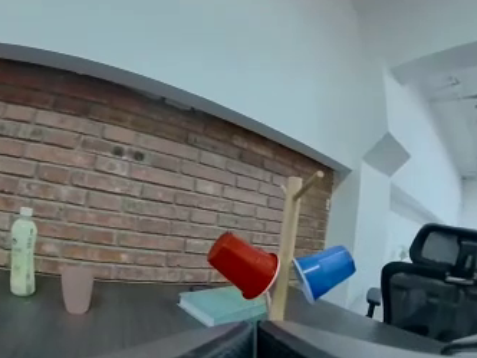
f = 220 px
Quick check: width of the blue cup at [321, 271]?
A. 0.016 m
B. 0.029 m
C. 0.053 m
D. 0.008 m
C

how long is the red cup at [246, 266] actually, not in the image
A. 0.089 m
B. 0.142 m
A

In the real world, how wide is the red cup at [246, 266]?
A. 0.033 m
B. 0.053 m
C. 0.086 m
B

Looking at this photo, what's the depth of the red cup at [246, 266]?
A. 0.265 m
B. 0.170 m
A

